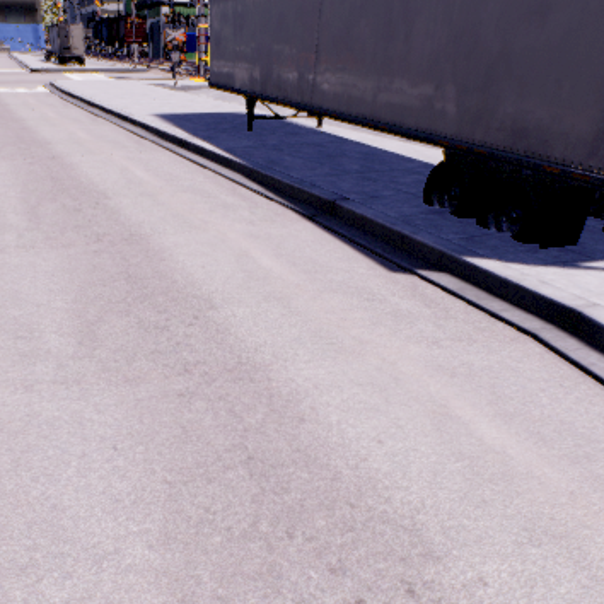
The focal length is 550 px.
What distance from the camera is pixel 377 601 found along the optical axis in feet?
8.97

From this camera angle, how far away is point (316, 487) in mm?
3480

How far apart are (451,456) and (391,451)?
410mm

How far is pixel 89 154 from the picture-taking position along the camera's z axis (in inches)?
542

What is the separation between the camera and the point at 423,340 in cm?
562

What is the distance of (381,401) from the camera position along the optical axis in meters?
4.51

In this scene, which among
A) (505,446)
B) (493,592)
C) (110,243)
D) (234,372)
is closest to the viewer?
(493,592)

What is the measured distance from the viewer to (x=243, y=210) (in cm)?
965

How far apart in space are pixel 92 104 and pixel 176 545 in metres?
23.4

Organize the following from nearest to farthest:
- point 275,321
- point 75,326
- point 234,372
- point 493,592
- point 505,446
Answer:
point 493,592, point 505,446, point 234,372, point 75,326, point 275,321

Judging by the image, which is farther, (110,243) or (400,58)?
(400,58)

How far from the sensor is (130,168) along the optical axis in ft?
40.9

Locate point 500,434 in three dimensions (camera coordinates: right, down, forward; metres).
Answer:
(1.44, 1.01, 4.26)

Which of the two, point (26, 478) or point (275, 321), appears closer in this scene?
point (26, 478)

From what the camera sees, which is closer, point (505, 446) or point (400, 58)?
point (505, 446)

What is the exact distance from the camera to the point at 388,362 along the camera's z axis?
16.8ft

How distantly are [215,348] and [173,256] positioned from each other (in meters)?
2.64

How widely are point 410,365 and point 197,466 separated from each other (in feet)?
7.72

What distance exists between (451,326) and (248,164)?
7203 mm

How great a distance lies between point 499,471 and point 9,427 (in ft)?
11.4

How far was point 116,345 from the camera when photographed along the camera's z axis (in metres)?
4.95

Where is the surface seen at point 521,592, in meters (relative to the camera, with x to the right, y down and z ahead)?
(1.14, 1.55, 2.92)

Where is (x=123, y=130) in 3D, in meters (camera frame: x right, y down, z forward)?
(-5.82, -5.42, 17.76)
